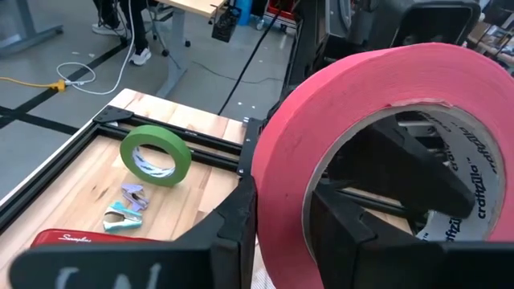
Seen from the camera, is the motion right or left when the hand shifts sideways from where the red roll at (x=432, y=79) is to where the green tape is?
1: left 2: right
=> 1: left
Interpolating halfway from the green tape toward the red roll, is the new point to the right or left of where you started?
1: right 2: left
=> 1: right
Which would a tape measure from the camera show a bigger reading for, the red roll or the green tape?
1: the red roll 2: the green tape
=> 2: the green tape
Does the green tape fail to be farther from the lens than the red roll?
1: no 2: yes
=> 1: no
